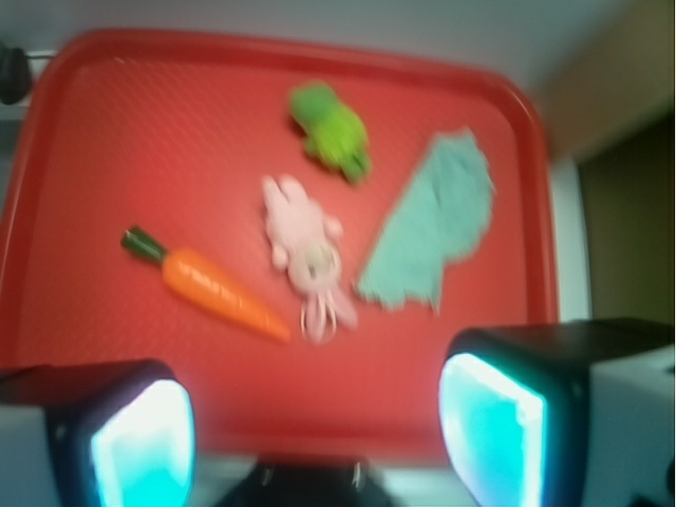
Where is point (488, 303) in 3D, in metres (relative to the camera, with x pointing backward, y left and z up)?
(-0.263, -0.128, -0.034)

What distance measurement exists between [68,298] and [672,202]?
0.419 m

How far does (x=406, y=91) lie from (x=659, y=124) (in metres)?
0.188

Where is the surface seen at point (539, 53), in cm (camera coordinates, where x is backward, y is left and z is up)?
(-26.1, -17.5, 16.5)

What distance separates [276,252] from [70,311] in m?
0.147

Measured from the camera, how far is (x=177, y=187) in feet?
0.818

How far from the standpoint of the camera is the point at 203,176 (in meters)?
0.253

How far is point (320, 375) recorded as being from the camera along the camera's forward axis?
0.240 metres

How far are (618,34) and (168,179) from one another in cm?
33.3

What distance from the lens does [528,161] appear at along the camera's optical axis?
0.920ft

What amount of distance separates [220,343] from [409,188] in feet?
0.576

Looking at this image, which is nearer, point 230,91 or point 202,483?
point 202,483

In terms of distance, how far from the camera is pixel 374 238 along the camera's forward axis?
259mm

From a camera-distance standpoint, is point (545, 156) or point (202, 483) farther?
point (545, 156)

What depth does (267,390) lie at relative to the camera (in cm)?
23.4

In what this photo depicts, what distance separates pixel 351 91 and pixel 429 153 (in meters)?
0.081

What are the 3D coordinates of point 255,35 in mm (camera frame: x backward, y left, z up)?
(-265, 52, 175)

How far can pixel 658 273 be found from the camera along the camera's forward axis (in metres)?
0.223

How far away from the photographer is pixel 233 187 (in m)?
0.254

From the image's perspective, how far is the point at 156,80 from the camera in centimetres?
26.1

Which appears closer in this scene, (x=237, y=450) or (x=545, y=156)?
(x=237, y=450)
